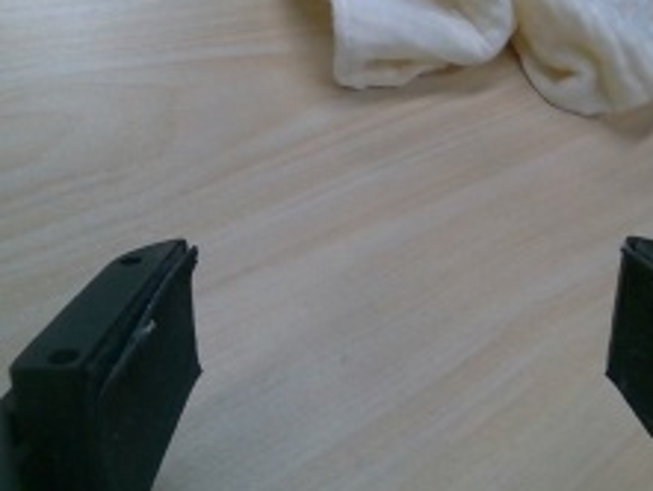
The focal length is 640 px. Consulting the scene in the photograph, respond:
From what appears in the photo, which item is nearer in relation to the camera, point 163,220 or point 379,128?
point 163,220

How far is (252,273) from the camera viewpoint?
0.527 feet

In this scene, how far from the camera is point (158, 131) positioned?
17.8 centimetres

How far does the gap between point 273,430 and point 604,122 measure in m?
0.181

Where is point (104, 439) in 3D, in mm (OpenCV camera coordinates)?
(-23, 20, 67)

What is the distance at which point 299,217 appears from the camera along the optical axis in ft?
0.574

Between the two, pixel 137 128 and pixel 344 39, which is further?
pixel 344 39

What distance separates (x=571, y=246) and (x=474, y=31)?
8.9 cm

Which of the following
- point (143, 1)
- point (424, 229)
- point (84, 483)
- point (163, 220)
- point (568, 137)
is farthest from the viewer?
point (568, 137)

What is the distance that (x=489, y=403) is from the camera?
15.8 cm

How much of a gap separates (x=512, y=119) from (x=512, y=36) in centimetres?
4.9

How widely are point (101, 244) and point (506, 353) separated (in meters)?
0.106

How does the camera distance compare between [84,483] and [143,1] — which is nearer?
[84,483]

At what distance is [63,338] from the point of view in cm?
7.1

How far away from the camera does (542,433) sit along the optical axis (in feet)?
0.516

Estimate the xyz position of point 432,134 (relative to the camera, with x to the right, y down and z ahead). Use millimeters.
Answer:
(35, -36, 210)

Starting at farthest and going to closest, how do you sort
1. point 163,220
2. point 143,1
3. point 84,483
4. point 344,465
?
point 143,1 → point 163,220 → point 344,465 → point 84,483

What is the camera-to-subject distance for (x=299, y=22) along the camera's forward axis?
8.83 inches

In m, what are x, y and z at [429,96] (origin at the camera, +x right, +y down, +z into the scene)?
(0.036, -0.052, 0.221)

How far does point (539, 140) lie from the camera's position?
225 millimetres

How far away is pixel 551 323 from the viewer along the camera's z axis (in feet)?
0.586

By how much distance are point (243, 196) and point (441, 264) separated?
0.190ft

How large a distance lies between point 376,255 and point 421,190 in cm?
3.1
